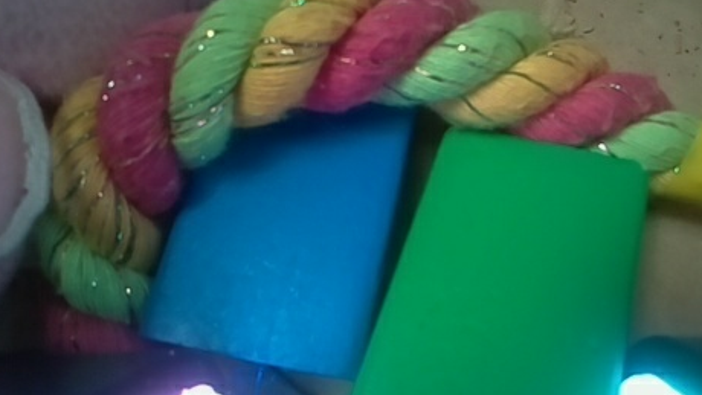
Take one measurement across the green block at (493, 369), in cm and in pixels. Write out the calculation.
Actual size ≈ 3.4 cm
Edges: (369, 345), (616, 394)
Size in pixels = √((616 − 369)² + (394 − 345)²) = 252 px
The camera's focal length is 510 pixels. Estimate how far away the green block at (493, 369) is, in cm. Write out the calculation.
Depth = focal length × actual size / size in pixels = 510 × 3.4 / 252 = 6.9 cm
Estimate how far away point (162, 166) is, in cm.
7.2
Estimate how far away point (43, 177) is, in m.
0.07
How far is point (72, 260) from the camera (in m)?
0.07
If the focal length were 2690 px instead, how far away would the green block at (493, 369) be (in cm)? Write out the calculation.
Depth = focal length × actual size / size in pixels = 2690 × 3.4 / 252 = 36.3 cm
